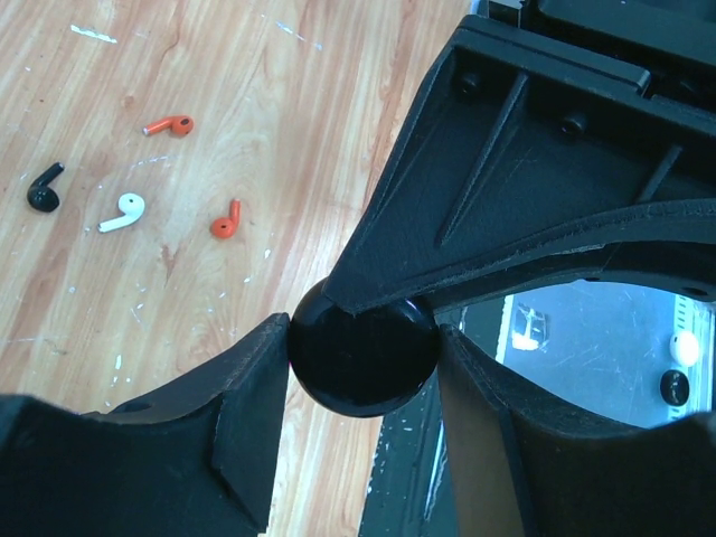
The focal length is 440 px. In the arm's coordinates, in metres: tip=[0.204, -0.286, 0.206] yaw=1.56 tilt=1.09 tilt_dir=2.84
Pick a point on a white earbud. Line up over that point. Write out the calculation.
White earbud: at (130, 204)
Where the gripper would land: (362, 326)
Offset right in the picture ≈ -0.078 m
Offset up in the picture ≈ 0.079 m
Picture right, in the arm's axes = (cos(yaw), sin(yaw)) = (cos(1.56), sin(1.56)) = (0.011, 1.000)
Picture up, in the arm's axes = (-sin(yaw), cos(yaw)) = (-1.000, 0.011)
Move = offset right × picture right + offset up × picture up = -0.078 × (0.011, 1.000) + 0.079 × (-1.000, 0.011) = (-0.080, -0.077) m
Target = tip + move = (0.204, -0.286) + (-0.080, -0.077) = (0.124, -0.363) m
Distance to move = √((-0.080)² + (-0.077)²) = 0.111 m
Lined up already (within 0.02 m)? 0.111 ≥ 0.02, so no
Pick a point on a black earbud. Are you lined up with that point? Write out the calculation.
Black earbud: at (43, 198)
Where the gripper would land: (362, 326)
Offset right in the picture ≈ -0.125 m
Offset up in the picture ≈ 0.075 m
Picture right, in the arm's axes = (cos(yaw), sin(yaw)) = (cos(1.56), sin(1.56)) = (0.011, 1.000)
Picture up, in the arm's axes = (-sin(yaw), cos(yaw)) = (-1.000, 0.011)
Move = offset right × picture right + offset up × picture up = -0.125 × (0.011, 1.000) + 0.075 × (-1.000, 0.011) = (-0.076, -0.124) m
Target = tip + move = (0.204, -0.286) + (-0.076, -0.124) = (0.128, -0.410) m
Distance to move = √((-0.076)² + (-0.124)²) = 0.145 m
Lined up (within 0.02 m)? 0.145 ≥ 0.02, so no
